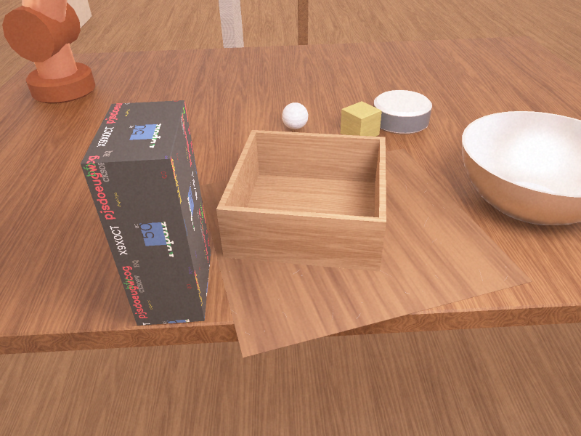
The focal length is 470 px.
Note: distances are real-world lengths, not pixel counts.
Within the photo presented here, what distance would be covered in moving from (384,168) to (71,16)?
0.608 meters

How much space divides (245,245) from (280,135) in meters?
0.160

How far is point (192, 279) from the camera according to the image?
394 mm

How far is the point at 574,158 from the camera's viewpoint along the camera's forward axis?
568 mm

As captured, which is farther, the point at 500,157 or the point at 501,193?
the point at 500,157

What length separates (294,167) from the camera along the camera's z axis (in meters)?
0.594

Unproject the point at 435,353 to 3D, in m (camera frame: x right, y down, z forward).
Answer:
(0.340, 0.317, 1.105)

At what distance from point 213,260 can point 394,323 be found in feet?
0.632

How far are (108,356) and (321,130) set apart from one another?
2.560ft

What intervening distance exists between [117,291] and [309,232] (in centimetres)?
19.6

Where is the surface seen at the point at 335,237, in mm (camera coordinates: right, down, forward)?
(44, 18, 453)

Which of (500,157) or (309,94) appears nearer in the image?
(500,157)

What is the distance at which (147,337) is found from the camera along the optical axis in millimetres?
433

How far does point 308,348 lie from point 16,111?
77.5cm

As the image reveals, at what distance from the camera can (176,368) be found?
108.9 cm

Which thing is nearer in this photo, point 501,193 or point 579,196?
point 579,196

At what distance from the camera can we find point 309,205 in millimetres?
555

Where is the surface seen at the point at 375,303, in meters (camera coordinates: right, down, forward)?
(0.079, 0.080, 0.440)

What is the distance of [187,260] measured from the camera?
380 mm

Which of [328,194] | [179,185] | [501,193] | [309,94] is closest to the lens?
[179,185]

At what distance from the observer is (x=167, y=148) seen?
330 mm

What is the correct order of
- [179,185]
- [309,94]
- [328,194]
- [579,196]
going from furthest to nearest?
[309,94] → [328,194] → [579,196] → [179,185]

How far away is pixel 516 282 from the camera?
0.457 m
